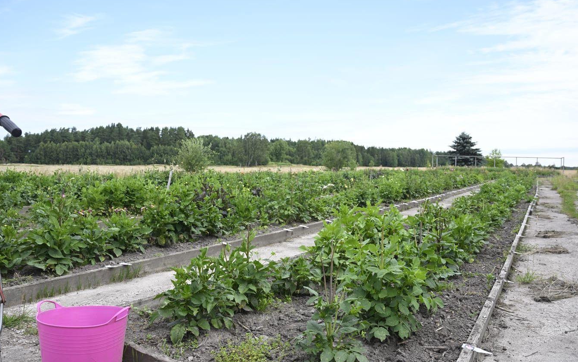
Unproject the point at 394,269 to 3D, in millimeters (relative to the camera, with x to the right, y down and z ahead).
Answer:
(793, 662, 3074)

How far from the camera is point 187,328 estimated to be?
321 cm

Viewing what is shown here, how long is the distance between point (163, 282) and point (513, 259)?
5.46m

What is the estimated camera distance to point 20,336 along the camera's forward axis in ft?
11.5

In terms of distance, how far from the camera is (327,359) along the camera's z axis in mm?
2582

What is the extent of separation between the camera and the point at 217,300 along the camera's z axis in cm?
337

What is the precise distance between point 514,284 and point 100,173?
14398 mm

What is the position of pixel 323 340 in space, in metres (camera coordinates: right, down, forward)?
(0.23, 1.07, 2.74)

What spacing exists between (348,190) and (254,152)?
50.2m

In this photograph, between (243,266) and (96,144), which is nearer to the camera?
(243,266)

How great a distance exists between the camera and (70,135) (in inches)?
2126

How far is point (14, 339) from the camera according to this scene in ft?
11.3

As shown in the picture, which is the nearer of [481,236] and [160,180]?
[481,236]

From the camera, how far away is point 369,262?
11.1 feet

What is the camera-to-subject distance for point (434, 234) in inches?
205

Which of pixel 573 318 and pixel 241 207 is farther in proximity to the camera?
pixel 241 207

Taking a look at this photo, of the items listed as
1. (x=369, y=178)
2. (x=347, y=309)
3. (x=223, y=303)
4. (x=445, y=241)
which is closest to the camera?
(x=347, y=309)

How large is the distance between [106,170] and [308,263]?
1548cm

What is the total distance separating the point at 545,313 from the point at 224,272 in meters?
3.56

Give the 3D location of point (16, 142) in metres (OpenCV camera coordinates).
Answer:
(-28.70, -4.00, 42.06)

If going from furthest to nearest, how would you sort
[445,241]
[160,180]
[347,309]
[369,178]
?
[369,178] > [160,180] > [445,241] > [347,309]

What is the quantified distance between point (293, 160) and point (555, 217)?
59977mm

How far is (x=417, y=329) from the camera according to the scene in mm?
3424
